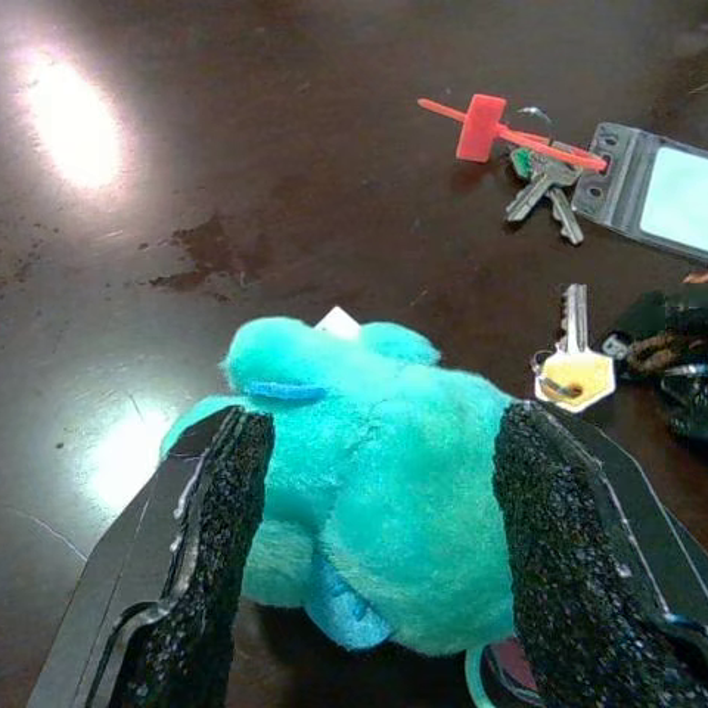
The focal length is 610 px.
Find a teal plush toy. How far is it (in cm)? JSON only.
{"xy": [381, 537], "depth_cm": 12.4}
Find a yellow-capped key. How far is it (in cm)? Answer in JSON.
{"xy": [574, 376], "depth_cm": 18.0}
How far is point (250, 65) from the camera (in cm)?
26.5
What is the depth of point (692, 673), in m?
0.061
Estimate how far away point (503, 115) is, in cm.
25.0
